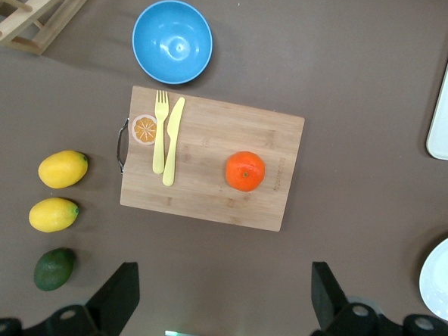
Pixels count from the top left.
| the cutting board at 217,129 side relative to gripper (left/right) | Left |
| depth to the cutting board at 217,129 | 566 mm |
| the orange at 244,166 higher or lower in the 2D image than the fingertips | Higher |
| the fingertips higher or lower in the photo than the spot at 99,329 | Higher |
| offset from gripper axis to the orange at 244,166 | Right by 10 mm, then up by 15 mm |
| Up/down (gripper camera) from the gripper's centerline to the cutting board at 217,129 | Up |
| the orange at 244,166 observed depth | 524 mm |
